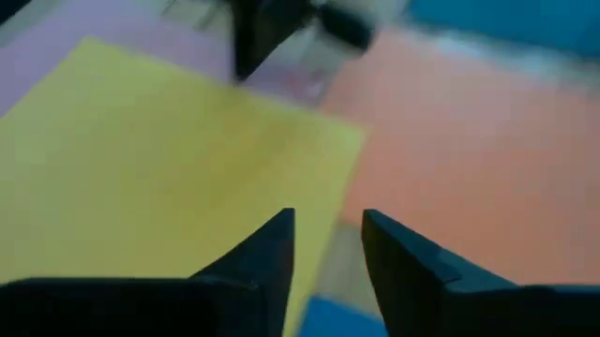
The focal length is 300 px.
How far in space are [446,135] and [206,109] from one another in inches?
8.78

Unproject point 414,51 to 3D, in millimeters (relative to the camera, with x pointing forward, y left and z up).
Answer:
(326, -121, 130)

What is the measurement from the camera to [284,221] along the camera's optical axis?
0.092 m

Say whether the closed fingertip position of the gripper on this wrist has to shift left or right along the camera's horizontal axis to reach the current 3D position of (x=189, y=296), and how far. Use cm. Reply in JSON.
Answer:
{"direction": "left", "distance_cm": 2.3}

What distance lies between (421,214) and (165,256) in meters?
0.199

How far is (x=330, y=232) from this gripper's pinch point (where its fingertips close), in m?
0.126

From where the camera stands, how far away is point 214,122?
276mm

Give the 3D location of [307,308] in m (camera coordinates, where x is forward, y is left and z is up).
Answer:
(0.209, -0.003, -0.095)

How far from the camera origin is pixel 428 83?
12.03 inches

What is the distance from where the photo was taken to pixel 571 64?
0.323 m

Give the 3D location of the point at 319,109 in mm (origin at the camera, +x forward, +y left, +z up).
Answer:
(286, -16, 59)

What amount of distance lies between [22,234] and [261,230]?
0.820 feet

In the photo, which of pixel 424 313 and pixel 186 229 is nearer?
pixel 424 313

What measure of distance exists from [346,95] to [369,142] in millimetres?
56

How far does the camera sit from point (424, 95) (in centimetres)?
29.8

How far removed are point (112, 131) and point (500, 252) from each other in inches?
13.31

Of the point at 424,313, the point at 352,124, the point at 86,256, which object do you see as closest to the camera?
the point at 424,313

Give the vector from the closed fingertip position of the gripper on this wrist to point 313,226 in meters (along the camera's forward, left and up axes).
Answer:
(0.124, 0.002, -0.023)

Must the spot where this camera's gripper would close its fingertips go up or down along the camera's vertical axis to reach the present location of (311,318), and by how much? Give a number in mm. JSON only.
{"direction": "down", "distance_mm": 82}

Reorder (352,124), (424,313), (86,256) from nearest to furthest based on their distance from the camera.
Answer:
1. (424,313)
2. (86,256)
3. (352,124)

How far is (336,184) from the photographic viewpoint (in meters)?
0.248

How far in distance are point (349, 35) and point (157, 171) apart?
0.616 ft

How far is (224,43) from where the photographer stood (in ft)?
1.059

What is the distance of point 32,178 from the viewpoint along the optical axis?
0.248 m

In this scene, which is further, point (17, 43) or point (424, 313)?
point (17, 43)

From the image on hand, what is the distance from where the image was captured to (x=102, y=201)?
24.0 centimetres

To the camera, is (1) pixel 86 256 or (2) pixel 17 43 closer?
(1) pixel 86 256
